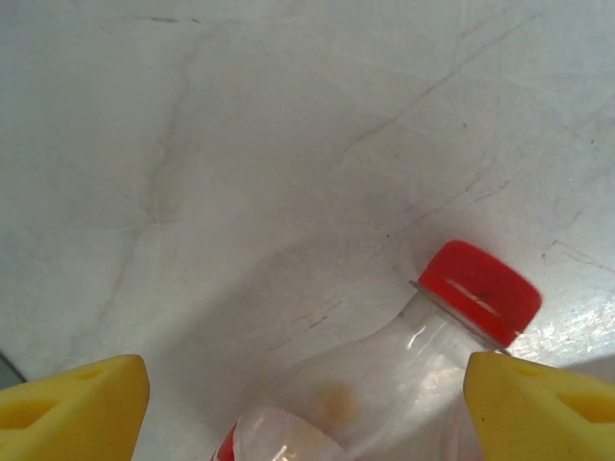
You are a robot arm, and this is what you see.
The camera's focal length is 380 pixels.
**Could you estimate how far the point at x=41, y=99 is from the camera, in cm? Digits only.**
13.9

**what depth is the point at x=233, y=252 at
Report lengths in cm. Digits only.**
13.7

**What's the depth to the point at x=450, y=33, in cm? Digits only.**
10.8

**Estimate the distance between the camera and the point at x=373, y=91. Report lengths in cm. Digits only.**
11.5

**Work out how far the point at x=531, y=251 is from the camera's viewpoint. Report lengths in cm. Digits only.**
11.6

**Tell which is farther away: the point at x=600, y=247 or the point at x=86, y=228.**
point at x=86, y=228

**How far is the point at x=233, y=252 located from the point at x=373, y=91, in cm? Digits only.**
7.2

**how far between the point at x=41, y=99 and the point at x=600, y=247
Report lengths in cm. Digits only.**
19.6

